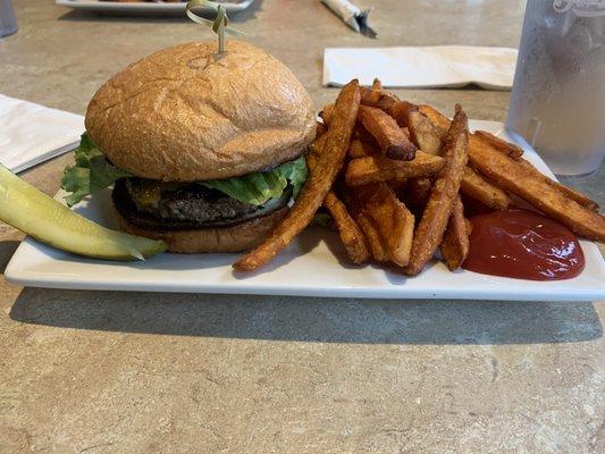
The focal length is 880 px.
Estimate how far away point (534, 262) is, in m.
0.410
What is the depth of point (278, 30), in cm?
82.1
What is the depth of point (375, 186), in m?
0.435
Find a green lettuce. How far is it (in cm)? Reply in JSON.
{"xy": [234, 187], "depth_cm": 42.2}
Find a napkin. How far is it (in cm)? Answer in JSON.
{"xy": [421, 66], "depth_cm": 69.0}
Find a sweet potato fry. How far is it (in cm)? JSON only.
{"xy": [313, 182], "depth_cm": 44.1}
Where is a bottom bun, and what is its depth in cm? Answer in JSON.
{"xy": [213, 234], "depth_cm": 43.0}
